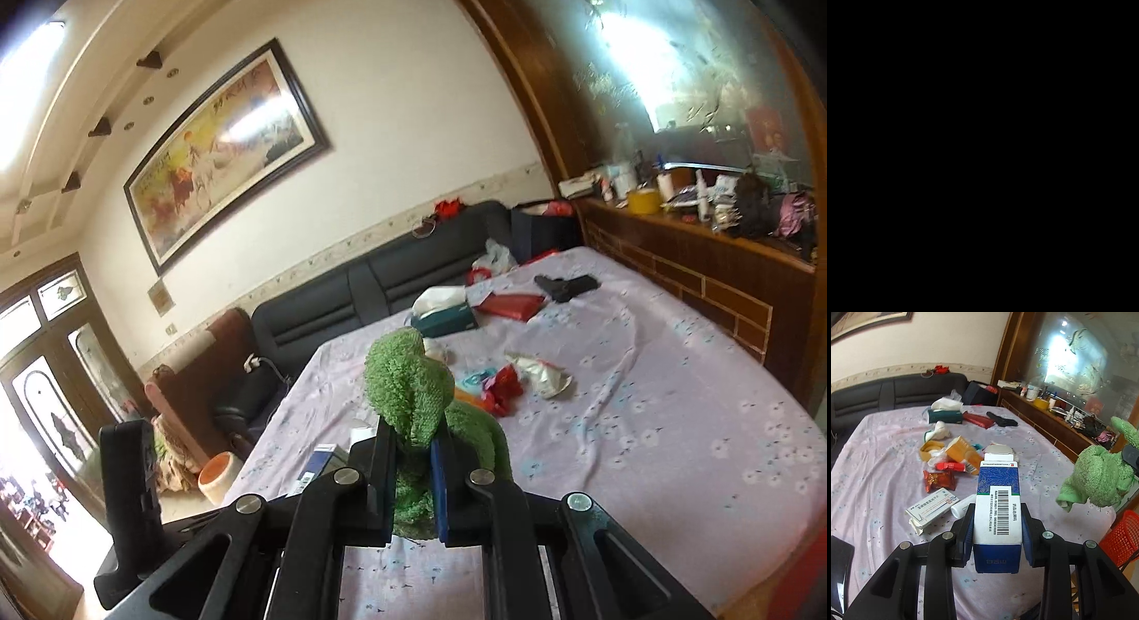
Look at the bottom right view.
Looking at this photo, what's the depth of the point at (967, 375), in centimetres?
157.2cm

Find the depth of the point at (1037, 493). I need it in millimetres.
374mm

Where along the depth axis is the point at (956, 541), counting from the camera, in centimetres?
7.2cm

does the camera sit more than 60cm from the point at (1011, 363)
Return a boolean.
True

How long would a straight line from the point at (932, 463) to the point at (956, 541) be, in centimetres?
30.9cm

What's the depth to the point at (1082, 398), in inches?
28.3in

